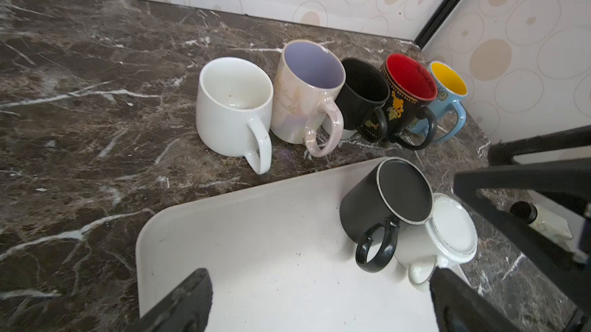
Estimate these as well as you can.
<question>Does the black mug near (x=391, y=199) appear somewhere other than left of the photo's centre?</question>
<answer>yes</answer>
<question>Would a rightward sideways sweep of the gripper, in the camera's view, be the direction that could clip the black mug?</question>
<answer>yes</answer>
